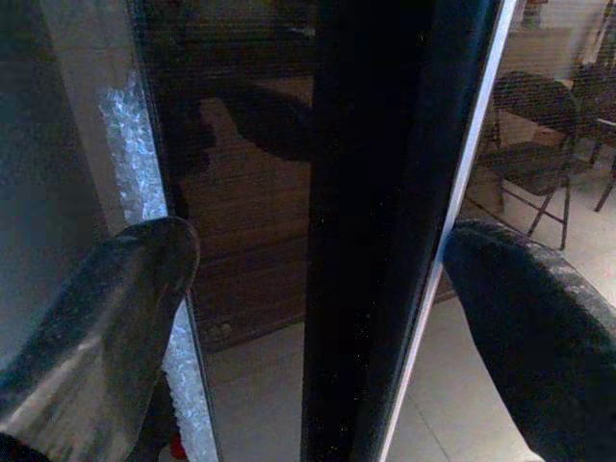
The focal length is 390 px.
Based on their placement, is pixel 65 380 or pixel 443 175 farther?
pixel 443 175

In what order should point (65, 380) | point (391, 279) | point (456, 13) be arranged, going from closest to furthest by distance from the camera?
point (65, 380) < point (456, 13) < point (391, 279)

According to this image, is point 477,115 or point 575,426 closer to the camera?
point 575,426

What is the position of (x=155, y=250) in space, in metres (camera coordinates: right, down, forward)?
(-0.030, 0.005, 0.075)

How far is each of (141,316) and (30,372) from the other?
1.8 cm

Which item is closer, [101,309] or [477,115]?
[101,309]

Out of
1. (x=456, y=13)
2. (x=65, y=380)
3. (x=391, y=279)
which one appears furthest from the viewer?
(x=391, y=279)

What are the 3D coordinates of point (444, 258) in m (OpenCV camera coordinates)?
(0.036, 0.008, 0.104)

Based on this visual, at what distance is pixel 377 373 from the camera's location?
133mm

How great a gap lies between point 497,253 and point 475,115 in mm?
30

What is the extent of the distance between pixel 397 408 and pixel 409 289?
0.060 m

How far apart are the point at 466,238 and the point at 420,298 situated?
0.023 meters

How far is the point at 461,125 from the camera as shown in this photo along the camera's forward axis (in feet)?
0.279

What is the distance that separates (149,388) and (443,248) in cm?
7.4

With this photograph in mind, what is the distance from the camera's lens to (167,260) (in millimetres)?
80

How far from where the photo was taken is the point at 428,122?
9.0 centimetres

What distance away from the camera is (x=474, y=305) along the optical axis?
0.091 metres

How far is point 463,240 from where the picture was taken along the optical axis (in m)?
0.095

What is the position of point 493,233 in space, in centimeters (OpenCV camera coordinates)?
(4.2, 0.1, 8.9)

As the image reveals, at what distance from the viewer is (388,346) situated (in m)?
0.124

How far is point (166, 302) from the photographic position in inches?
3.04

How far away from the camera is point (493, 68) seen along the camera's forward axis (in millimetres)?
81
